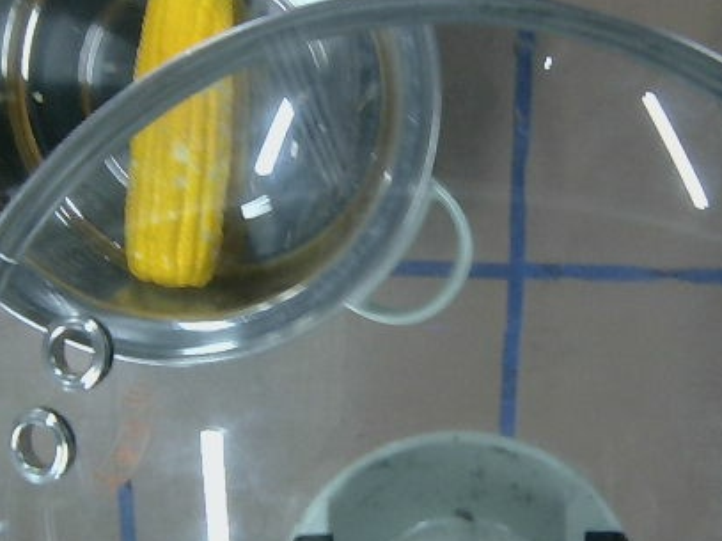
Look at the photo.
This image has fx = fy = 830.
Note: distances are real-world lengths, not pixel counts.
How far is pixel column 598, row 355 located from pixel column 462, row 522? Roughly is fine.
39 cm
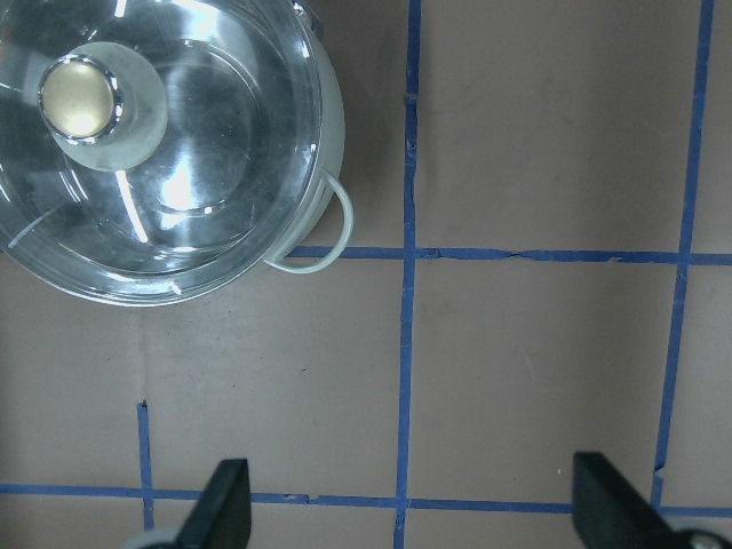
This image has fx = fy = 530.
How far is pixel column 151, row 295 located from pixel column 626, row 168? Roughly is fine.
39 cm
